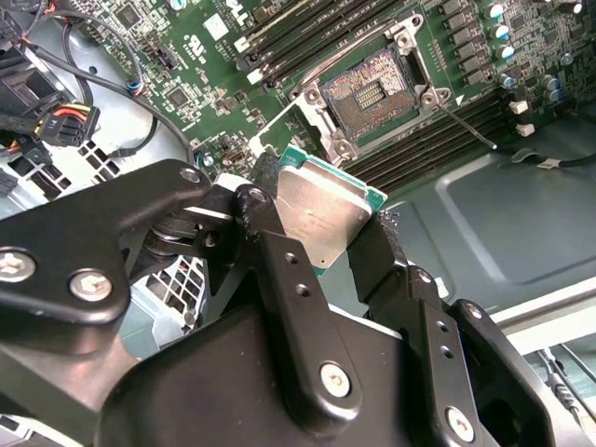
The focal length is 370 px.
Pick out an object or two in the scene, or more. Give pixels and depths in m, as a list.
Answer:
- cpu [318, 213]: 0.147 m

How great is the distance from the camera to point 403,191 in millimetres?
314

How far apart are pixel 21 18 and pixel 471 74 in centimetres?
30.0

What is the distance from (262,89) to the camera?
267 millimetres

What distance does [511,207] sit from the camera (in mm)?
249

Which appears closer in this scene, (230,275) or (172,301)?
(230,275)

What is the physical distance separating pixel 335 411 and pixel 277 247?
41 mm

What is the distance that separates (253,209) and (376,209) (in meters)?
0.062

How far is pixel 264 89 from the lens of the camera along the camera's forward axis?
0.261 m

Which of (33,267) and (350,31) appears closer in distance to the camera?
(33,267)

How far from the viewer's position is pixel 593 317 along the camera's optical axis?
0.180 meters

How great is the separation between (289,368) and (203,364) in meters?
0.015

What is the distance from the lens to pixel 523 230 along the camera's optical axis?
23.0 cm

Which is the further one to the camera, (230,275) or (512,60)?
(512,60)

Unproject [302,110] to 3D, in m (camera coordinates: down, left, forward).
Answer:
(-0.081, -0.004, 0.269)

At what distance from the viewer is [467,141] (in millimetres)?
289

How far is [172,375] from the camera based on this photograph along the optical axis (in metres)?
0.058

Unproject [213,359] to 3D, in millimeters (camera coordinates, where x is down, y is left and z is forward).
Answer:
(24, 14, 64)
